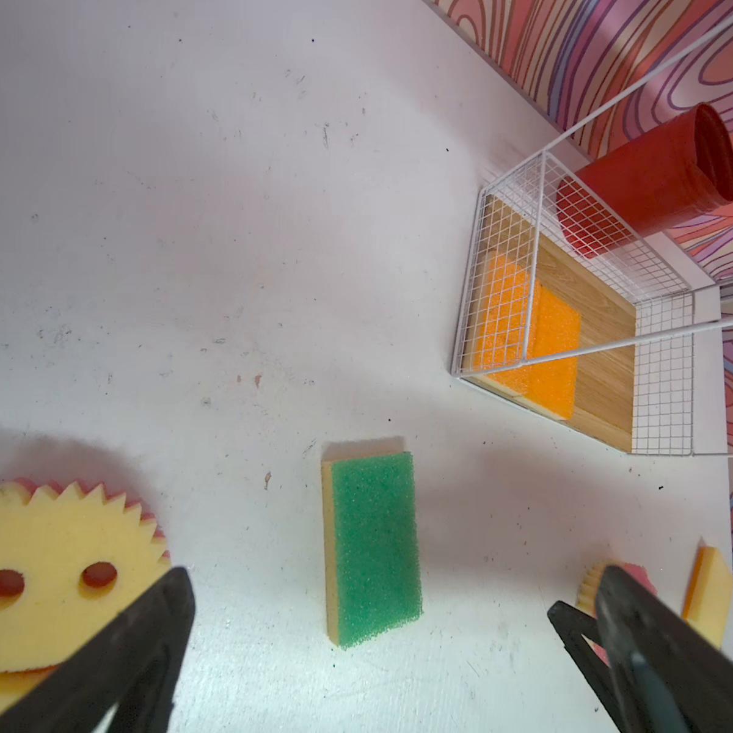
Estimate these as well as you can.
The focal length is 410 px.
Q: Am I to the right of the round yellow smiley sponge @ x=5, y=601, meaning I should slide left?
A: yes
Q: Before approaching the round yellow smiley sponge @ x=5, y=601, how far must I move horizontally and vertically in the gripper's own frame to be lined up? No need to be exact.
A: 17 centimetres to the left, 8 centimetres down
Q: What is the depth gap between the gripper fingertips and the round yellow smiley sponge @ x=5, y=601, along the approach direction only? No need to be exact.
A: 6 centimetres
